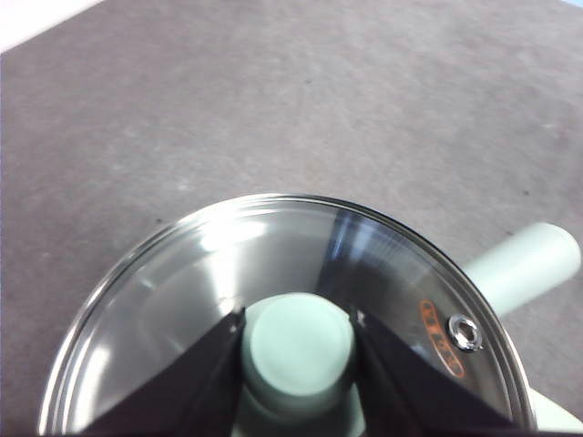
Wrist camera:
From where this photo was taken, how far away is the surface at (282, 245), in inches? 6.8 in
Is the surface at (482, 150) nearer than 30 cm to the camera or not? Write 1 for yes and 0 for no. 0
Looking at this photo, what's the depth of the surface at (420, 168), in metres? 0.392 m
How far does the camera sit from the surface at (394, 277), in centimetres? 16.5 cm
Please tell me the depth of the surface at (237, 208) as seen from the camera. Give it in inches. 6.8 in
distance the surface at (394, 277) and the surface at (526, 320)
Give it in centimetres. 20.5 cm
